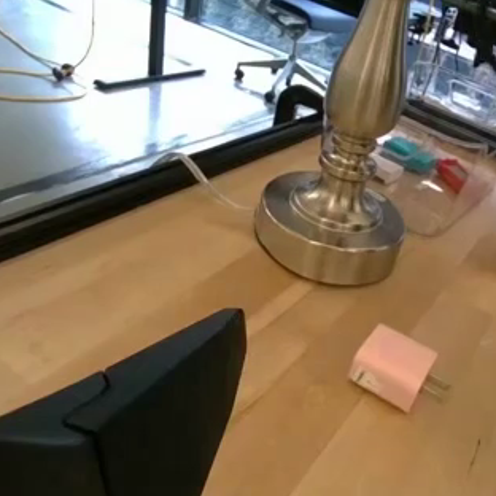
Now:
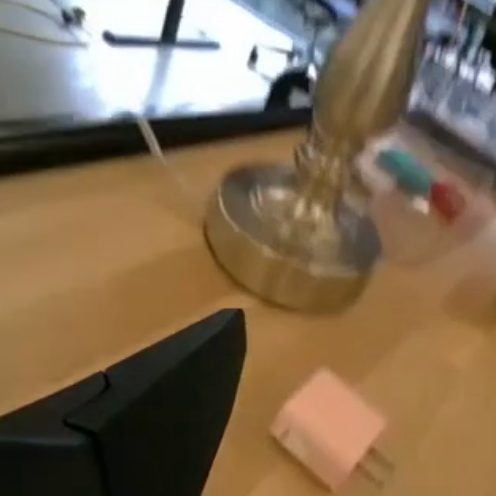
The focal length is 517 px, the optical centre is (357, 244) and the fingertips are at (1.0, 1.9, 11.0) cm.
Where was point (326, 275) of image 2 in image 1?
[364, 255]
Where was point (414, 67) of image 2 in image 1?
[404, 72]
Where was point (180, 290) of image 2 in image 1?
[251, 288]
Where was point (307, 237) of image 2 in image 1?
[342, 227]
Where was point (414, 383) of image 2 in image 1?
[453, 327]
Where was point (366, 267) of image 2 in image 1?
[395, 243]
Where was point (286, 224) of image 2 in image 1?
[324, 220]
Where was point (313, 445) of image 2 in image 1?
[383, 381]
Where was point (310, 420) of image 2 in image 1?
[378, 364]
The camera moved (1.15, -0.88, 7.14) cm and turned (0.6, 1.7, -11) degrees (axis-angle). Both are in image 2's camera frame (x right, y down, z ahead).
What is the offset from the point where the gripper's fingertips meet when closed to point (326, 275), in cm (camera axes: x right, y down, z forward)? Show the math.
In image 1: (364, 255)
Lens distortion: small
With the camera's turn undone = (364, 255) rotated by (-0.6, -1.7, 11) degrees = (346, 260)
Parallax in x = 346 - 326 = 20 px
Pixels from centre = 346 - 357 = -11 px
Depth = (focal length · move right - pixels from centre · move ahead) / parallax = (517 · 1.15 - (-11) · 7.14) / 20 = (594.55 - (-78.54)) / 20 = 673.09 / 20 = 33.7 cm
Right of the camera = (x - centre x) · depth / focal length = (326 - 357) · 33.7 / 517 = -2.0 cm
Down from the camera = (y - centre y) · depth / focal length = (275 - 244) · 33.7 / 517 = 2.0 cm
From the fingertips = (right, down, depth) - fingertips = (-2.0, 2.0, 33.7) - (1.0, 1.9, 11.0) = (-3.0, 0.1, 22.7) cm
Would the fingertips close on that exact spot? no
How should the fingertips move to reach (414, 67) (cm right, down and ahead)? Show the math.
In image 1: (404, 72)
Lens distortion: small
With the camera's turn undone = (404, 72) rotated by (-0.6, -1.7, 11) degrees = (420, 89)
Parallax in y = 89 - 67 = 22 px
Pixels from centre = 89 - 244 = -155 px
Depth = (focal length · move down - pixels from centre · move ahead) / parallax = (517 · (-0.88) - (-155) · 7.14) / 22 = (-454.96 - (-1106.7)) / 22 = 651.74 / 22 = 29.6 cm
Right of the camera = (x - centre x) · depth / focal length = (414 - 357) · 29.6 / 517 = 3.3 cm
Down from the camera = (y - centre y) · depth / focal length = (67 - 244) · 29.6 / 517 = -10.1 cm
From the fingertips = (right, down, depth) - fingertips = (3.3, -10.1, 29.6) - (1.0, 1.9, 11.0) = (2.3, -12.0, 18.6) cm
Would the fingertips close on that exact spot? no
